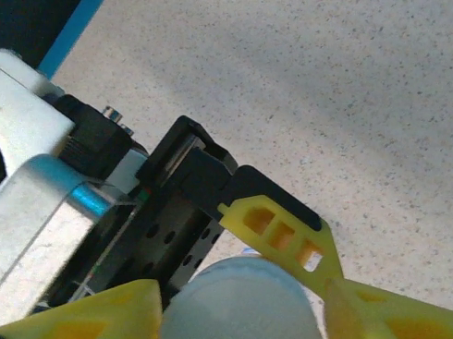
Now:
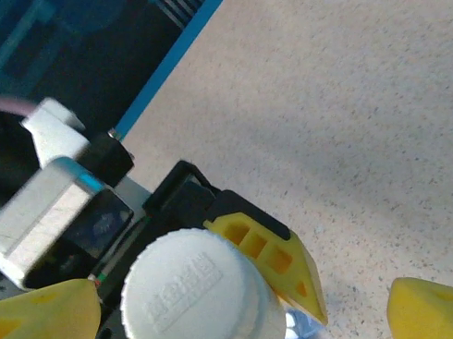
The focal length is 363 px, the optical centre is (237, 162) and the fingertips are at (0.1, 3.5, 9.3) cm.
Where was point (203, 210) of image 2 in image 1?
[217, 190]
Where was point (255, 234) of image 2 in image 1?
[281, 222]
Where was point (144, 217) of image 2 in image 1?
[140, 192]
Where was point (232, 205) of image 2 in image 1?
[252, 186]
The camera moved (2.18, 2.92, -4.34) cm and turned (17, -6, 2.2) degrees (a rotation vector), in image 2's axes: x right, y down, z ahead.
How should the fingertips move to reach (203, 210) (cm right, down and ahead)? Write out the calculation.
Same point in image 1: (217, 190)
Lens distortion: small
Corrected for the turn = (217, 190) rotated by (-17, 6, -2.2) degrees = (259, 304)
Shift in y = 304 - 210 = 94 px
Pixels from centre = 304 - 162 = 142 px
Depth = (focal length × move down - pixels from centre × move ahead) / shift = (363 × 2.92 - 142 × (-4.34)) / 94 = (1059.96 - (-616.28)) / 94 = 1676.24 / 94 = 17.8 cm
Right of the camera = (x - centre x) × depth / focal length = (203 - 237) × 17.8 / 363 = -1.7 cm
Down from the camera = (y - centre y) × depth / focal length = (210 - 162) × 17.8 / 363 = 2.4 cm
Offset = (right, down, depth) - fingertips = (-1.7, 2.4, 17.8) - (0.1, 3.5, 9.3) = (-1.8, -1.1, 8.5) cm
Would closing now pinch that exact spot? no
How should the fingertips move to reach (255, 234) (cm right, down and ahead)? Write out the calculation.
Same point in image 1: (281, 222)
Lens distortion: small
Corrected for the turn = (281, 222) rotated by (-17, 6, -2.2) degrees = (332, 342)
Shift in y = 342 - 234 = 108 px
Pixels from centre = 342 - 162 = 180 px
Depth = (focal length × move down - pixels from centre × move ahead) / shift = (363 × 2.92 - 180 × (-4.34)) / 108 = (1059.96 - (-781.2)) / 108 = 1841.16 / 108 = 17.0 cm
Right of the camera = (x - centre x) × depth / focal length = (255 - 237) × 17.0 / 363 = 0.8 cm
Down from the camera = (y - centre y) × depth / focal length = (234 - 162) × 17.0 / 363 = 3.4 cm
Offset = (right, down, depth) - fingertips = (0.8, 3.4, 17.0) - (0.1, 3.5, 9.3) = (0.7, -0.1, 7.7) cm
Would closing now pinch that exact spot? no
